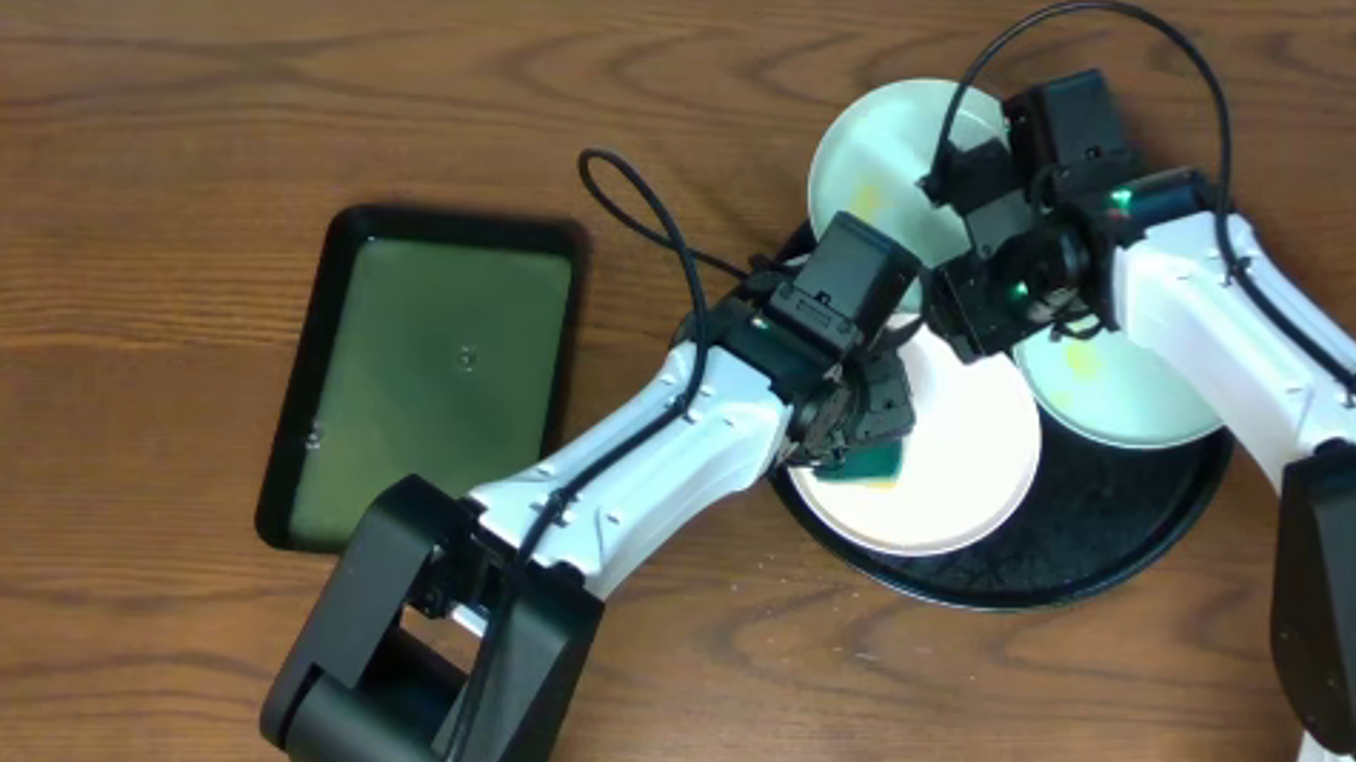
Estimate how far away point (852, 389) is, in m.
0.752
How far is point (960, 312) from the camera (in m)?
0.838
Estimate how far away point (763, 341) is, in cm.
63.2
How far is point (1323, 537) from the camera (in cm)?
47.6
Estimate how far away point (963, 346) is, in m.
0.844
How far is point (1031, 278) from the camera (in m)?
0.775
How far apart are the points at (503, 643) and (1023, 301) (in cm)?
44.9
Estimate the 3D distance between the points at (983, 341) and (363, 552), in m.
0.459
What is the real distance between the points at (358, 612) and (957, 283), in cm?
46.4
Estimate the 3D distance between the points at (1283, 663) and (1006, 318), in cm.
33.3
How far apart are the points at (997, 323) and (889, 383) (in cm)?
8.5
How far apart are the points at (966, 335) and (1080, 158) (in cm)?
16.6
